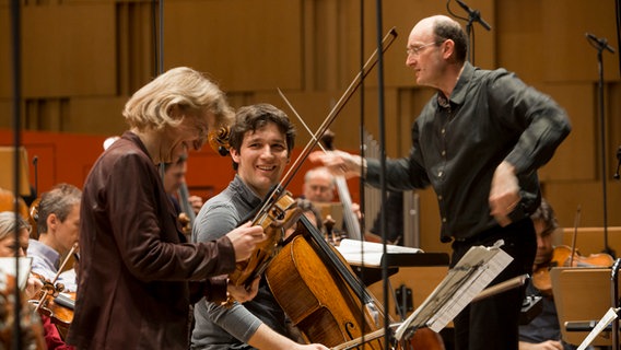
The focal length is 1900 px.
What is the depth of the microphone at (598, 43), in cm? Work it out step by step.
Edges: (585, 33), (614, 52)
Real size across the view ≈ 19.8 cm
Size in pixels = √((614 - 585)² + (52 - 33)²) = 35 px
Distance from the camera = focal length · real size / size in pixels = 1900 · 19.8 / 35 = 1074.9 cm
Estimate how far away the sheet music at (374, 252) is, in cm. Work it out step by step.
Edges: (341, 241), (424, 252)
Real size across the view ≈ 28.4 cm
Size in pixels = √((424 - 341)² + (252 - 241)²) = 84 px
Distance from the camera = focal length · real size / size in pixels = 1900 · 28.4 / 84 = 642.4 cm
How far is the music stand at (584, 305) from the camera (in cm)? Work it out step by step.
Edges: (576, 267), (576, 346)
Real size across the view ≈ 29.6 cm
Size in pixels = 346 - 267 = 79 px
Distance from the camera = focal length · real size / size in pixels = 1900 · 29.6 / 79 = 711.9 cm
